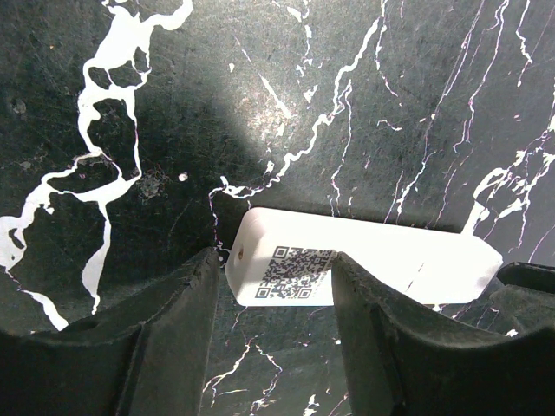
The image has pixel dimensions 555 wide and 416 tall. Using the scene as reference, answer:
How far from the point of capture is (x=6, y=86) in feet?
0.31

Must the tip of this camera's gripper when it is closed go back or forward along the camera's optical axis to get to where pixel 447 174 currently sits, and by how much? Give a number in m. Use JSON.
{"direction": "forward", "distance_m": 0.032}

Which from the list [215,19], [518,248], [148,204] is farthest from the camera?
[518,248]

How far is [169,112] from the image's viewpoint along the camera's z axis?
4.49 inches

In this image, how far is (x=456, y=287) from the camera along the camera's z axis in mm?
198

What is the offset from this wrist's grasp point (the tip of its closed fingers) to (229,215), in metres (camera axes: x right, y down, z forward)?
(-0.017, -0.016, -0.006)

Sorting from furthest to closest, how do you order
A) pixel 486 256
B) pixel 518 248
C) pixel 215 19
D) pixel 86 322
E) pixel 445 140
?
pixel 518 248, pixel 486 256, pixel 445 140, pixel 215 19, pixel 86 322

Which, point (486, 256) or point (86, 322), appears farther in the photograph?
point (486, 256)

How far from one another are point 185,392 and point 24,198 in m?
0.07

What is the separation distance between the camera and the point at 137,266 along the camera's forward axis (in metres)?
0.14

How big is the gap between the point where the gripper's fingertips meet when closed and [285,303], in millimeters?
21

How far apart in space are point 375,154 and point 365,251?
0.04 m

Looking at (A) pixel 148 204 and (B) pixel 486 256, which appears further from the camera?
(B) pixel 486 256

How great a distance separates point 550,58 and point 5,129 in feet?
0.69

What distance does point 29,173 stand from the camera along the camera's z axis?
0.11m

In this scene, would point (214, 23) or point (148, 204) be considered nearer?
point (214, 23)

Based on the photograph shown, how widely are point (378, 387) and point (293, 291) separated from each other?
2.84 inches

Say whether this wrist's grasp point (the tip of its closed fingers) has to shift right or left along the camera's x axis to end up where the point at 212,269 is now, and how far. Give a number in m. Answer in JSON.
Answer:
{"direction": "left", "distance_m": 0.022}

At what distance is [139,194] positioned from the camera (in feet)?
0.41

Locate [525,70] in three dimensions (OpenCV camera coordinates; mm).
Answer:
(110, -61, 164)

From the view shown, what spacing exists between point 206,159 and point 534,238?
0.794 ft

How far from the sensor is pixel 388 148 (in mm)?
157

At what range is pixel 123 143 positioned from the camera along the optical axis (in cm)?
11.4

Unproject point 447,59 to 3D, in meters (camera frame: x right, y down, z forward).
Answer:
(0.066, -0.058, 0.144)

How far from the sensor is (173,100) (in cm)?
11.3

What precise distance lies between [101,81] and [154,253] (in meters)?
0.06

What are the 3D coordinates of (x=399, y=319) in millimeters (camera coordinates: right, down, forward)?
(26, 24, 80)
